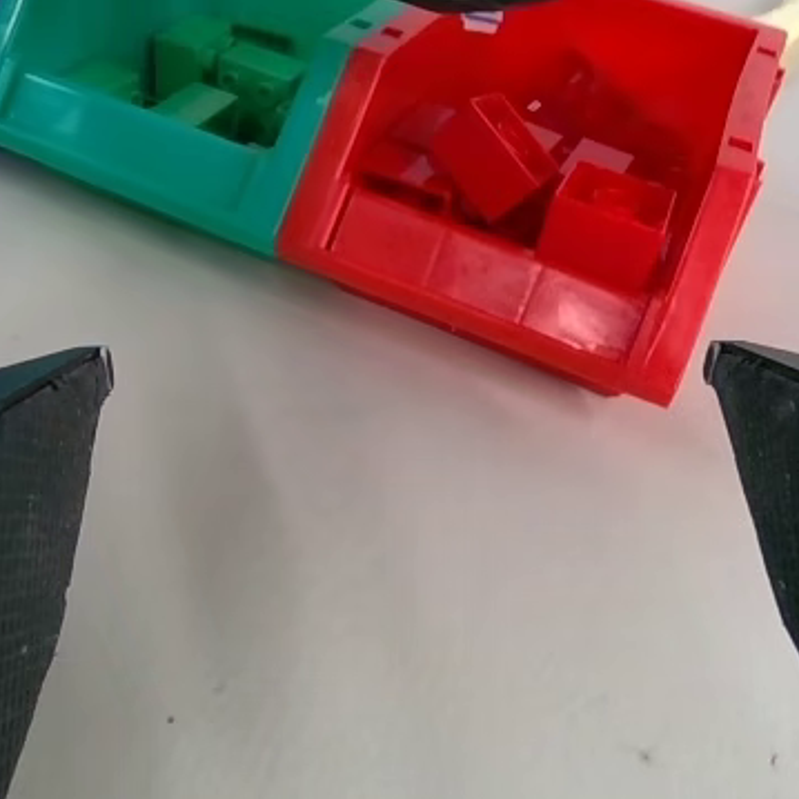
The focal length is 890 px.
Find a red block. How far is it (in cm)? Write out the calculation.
Position in the image: (486, 152)
Edges: (457, 114), (528, 200)
Size in pixels = √((528 - 457)² + (200 - 114)²) = 112 px
Actual size ≈ 3.2 cm
Depth = focal length × actual size / size in pixels = 890 × 3.2 / 112 = 25.4 cm
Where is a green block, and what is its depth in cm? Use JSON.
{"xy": [174, 174], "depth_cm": 26.9}
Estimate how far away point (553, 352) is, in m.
0.248
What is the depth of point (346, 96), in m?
0.254
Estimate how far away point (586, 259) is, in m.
0.248
